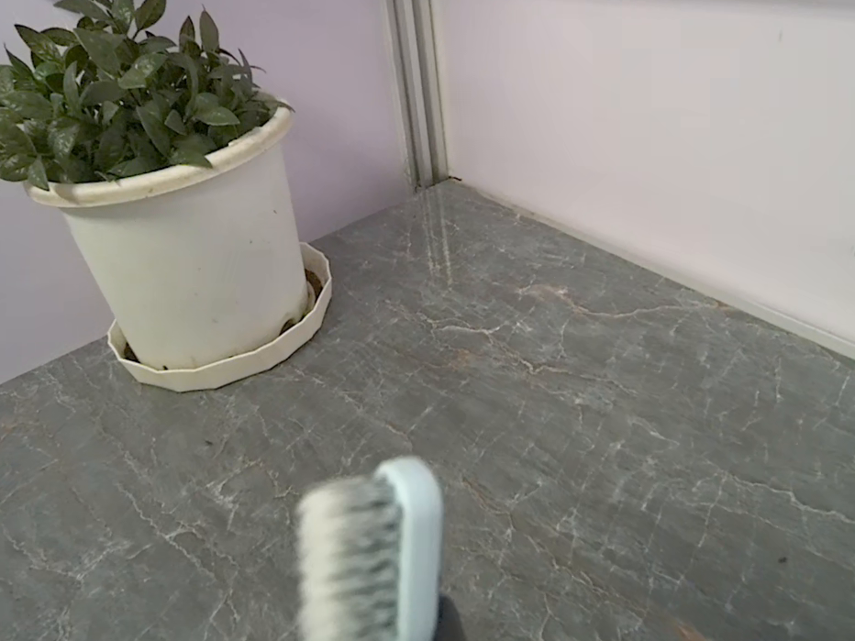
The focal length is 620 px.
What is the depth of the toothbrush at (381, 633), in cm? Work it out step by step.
Actual size ~ 1.7 cm
Opposite edges: (301, 633), (433, 633)
Apparent size = 433 - 301 = 132 px
Distance from the camera = focal length * actual size / apparent size = 620 * 1.7 / 132 = 8.0 cm
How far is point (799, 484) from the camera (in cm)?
28.4
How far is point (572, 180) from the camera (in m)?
0.501
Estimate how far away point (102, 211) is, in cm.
33.9
